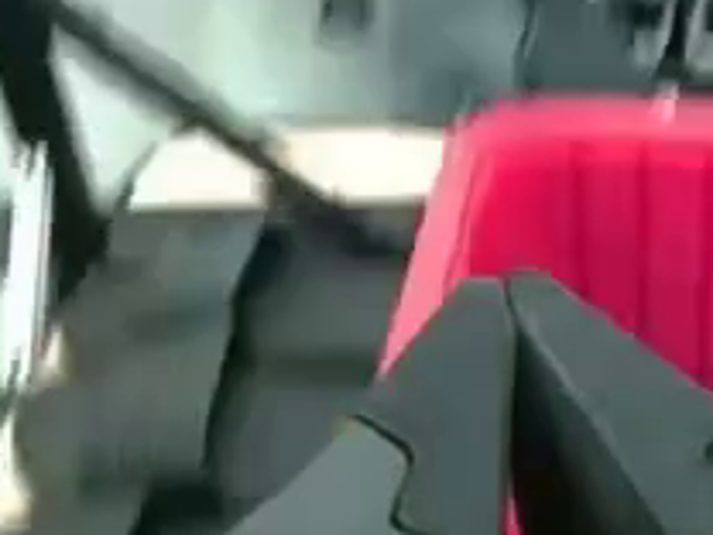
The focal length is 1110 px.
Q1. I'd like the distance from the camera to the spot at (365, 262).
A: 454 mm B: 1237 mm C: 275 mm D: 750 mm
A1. D

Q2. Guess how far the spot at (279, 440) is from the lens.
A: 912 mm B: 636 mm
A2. B

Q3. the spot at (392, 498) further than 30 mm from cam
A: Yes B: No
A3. A

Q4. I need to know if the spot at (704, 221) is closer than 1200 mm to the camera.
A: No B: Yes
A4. B

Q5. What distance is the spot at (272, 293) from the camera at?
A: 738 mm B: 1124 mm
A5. A

